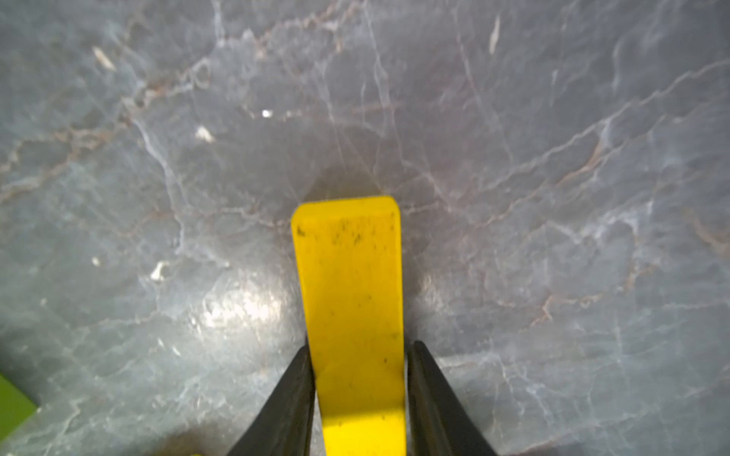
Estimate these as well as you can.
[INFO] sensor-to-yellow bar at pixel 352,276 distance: 7.3 centimeters
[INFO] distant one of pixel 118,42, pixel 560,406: pixel 560,406
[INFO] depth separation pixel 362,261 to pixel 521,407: 3.7 centimeters
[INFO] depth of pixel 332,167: 7.9 centimeters
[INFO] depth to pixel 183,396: 10.2 centimeters
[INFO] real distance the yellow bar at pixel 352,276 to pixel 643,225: 10.3 centimeters
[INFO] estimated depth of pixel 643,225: 8.8 centimeters
